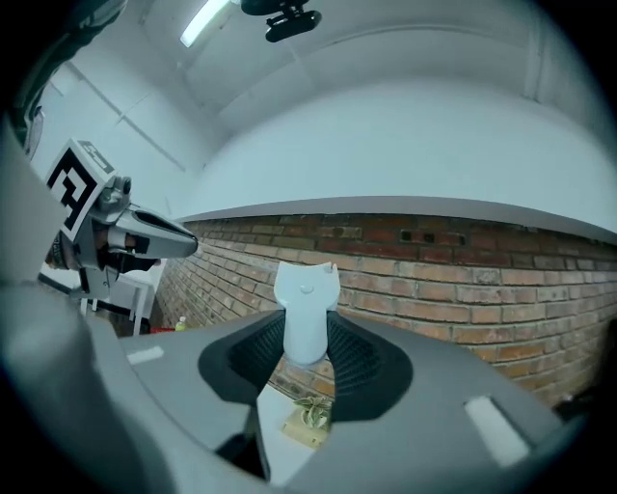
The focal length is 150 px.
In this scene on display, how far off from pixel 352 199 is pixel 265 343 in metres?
0.432

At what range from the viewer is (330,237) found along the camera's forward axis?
55.4 cm

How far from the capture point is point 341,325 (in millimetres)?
85

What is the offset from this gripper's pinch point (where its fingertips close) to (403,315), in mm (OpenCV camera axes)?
(274, 154, 238)

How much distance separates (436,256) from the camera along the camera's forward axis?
363 millimetres

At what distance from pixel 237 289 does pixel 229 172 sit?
0.915 meters

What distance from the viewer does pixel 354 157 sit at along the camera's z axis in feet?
1.579

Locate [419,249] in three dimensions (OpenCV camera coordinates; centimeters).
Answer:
(35.0, 2.4, 39.5)

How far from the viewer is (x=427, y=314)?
0.315m

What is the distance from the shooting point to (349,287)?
44.7 cm

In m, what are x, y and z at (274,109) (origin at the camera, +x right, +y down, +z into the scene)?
(-0.453, -1.732, 1.490)

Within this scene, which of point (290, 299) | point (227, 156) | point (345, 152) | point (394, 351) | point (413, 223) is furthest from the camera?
point (227, 156)

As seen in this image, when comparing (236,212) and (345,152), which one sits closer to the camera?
(345,152)

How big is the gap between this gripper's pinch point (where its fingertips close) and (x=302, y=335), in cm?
1.9

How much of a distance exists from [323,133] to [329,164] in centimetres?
29.4

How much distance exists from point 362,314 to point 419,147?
58.8 cm

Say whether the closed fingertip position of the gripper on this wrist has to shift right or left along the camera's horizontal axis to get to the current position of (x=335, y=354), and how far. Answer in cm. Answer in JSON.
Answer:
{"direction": "right", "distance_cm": 2.6}

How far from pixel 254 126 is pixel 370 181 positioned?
186.2 centimetres

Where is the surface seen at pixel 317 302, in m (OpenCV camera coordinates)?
(0.007, 0.048, 0.110)

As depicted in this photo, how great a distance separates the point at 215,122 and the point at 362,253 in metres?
2.923

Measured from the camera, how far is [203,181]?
1.345m

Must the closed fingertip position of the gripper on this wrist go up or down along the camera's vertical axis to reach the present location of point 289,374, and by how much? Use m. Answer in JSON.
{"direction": "down", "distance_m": 0.397}

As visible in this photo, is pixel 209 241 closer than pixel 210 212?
No

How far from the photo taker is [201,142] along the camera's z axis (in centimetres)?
166.6

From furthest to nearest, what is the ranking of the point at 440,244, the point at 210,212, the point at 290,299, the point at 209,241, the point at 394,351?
the point at 209,241 → the point at 210,212 → the point at 440,244 → the point at 290,299 → the point at 394,351

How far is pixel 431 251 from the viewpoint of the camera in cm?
37.6

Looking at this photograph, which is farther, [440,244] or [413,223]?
[413,223]
